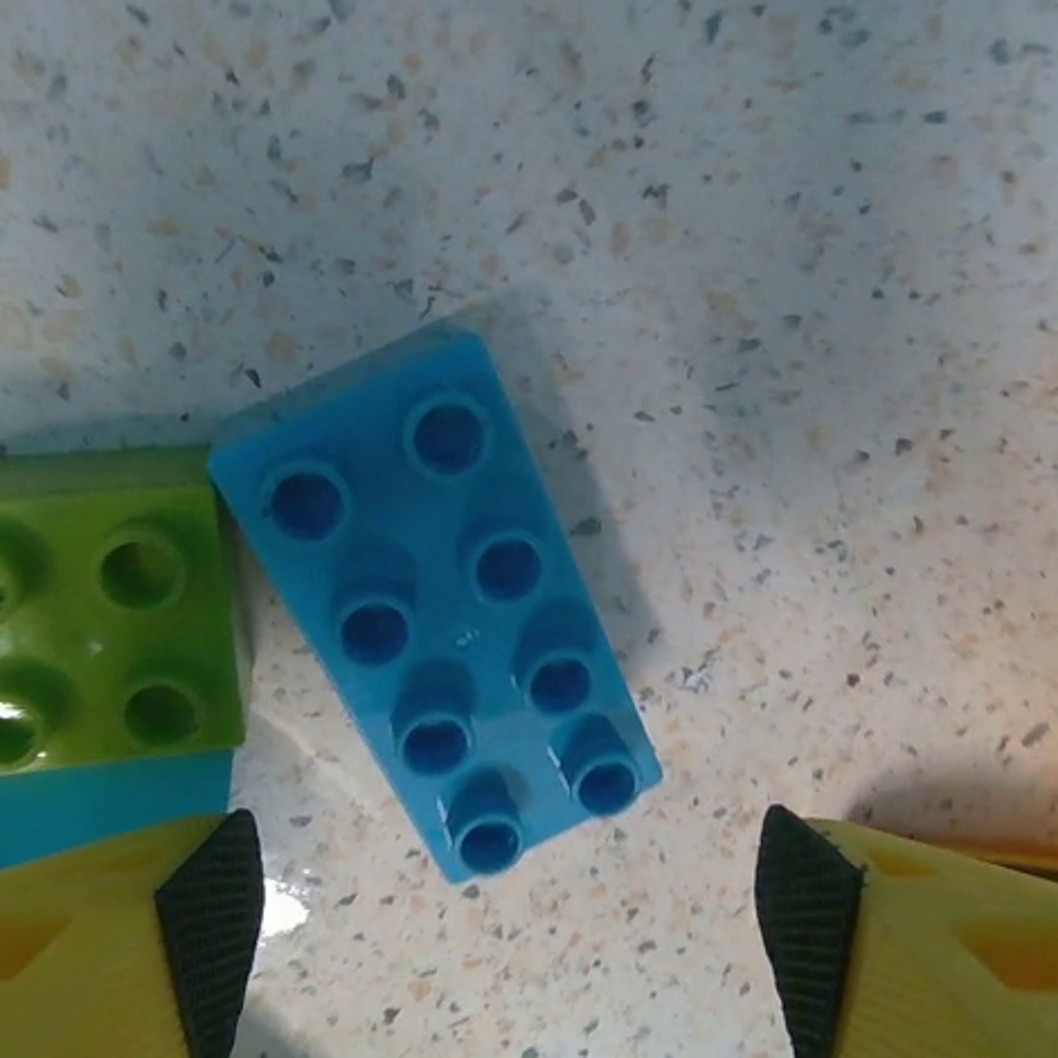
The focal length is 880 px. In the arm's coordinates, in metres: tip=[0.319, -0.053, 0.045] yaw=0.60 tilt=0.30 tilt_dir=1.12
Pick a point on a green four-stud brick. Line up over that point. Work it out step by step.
Green four-stud brick: pixel (75, 642)
Spot straight below the gripper: (479, 779)
Error right in the picture ≈ -0.042 m
Error up in the picture ≈ 0.023 m
Picture right, in the arm's axes = (cos(yaw), sin(yaw)) = (cos(0.60), sin(0.60)) = (0.825, 0.565)
Picture up, in the arm's axes = (-sin(yaw), cos(yaw)) = (-0.565, 0.825)
Move = error right × picture right + error up × picture up = -0.042 × (0.825, 0.565) + 0.023 × (-0.565, 0.825) = (-0.048, -0.005) m
Goal = tip + move = (0.319, -0.053) + (-0.048, -0.005) = (0.271, -0.058) m
Length of the move = √((-0.048)² + (-0.005)²) = 0.048 m
Already lined up (within 0.02 m)? 0.048 ≥ 0.02, so no
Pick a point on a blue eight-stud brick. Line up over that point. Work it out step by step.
Blue eight-stud brick: pixel (435, 633)
Spot straight below the gripper: (479, 779)
Error right in the picture ≈ -0.004 m
Error up in the picture ≈ 0.020 m
Picture right, in the arm's axes = (cos(yaw), sin(yaw)) = (cos(0.60), sin(0.60)) = (0.825, 0.565)
Picture up, in the arm's axes = (-sin(yaw), cos(yaw)) = (-0.565, 0.825)
Move = error right × picture right + error up × picture up = -0.004 × (0.825, 0.565) + 0.020 × (-0.565, 0.825) = (-0.015, 0.014) m
Goal = tip + move = (0.319, -0.053) + (-0.015, 0.014) = (0.304, -0.039) m
Length of the move = √((-0.015)² + 0.014²) = 0.021 m
Already lined up (within 0.02 m)? 0.021 ≥ 0.02, so no
